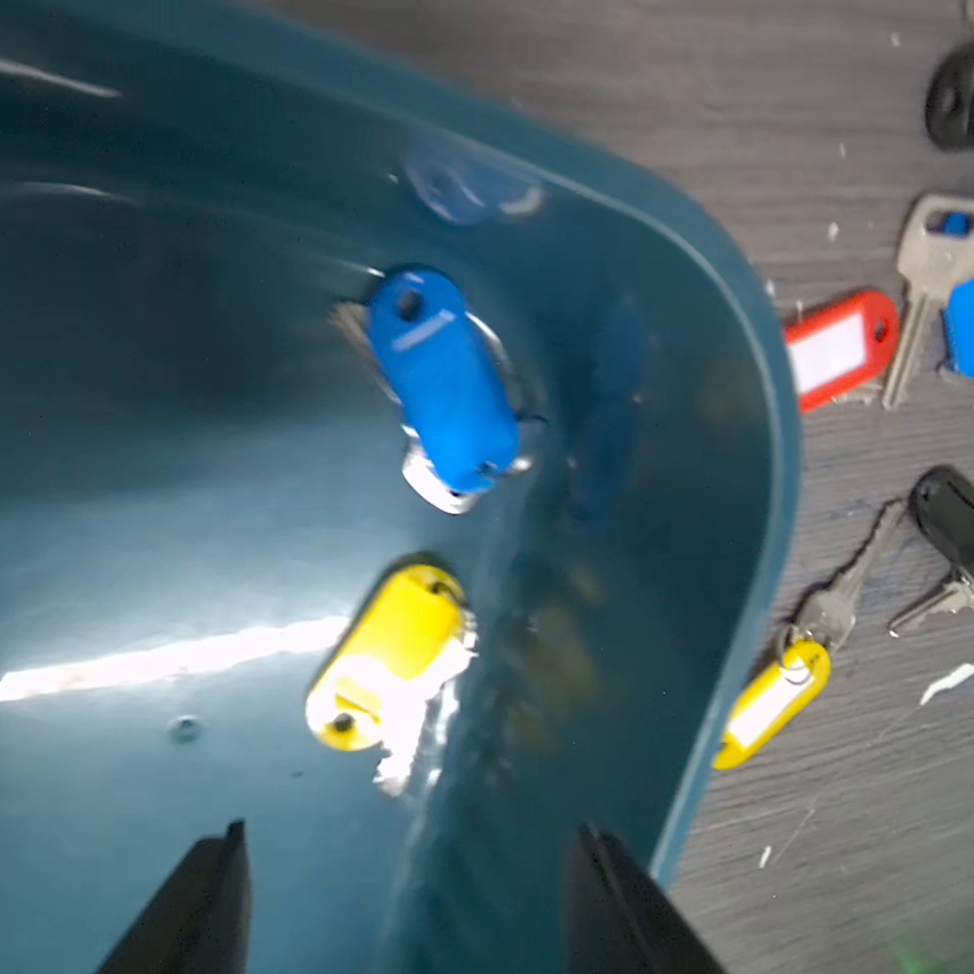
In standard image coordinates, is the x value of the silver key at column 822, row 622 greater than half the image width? yes
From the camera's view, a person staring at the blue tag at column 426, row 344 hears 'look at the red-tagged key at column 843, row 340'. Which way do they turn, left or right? right
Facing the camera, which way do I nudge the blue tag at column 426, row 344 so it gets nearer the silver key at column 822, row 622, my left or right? left
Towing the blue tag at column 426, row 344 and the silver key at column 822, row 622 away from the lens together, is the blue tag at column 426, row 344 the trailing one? yes
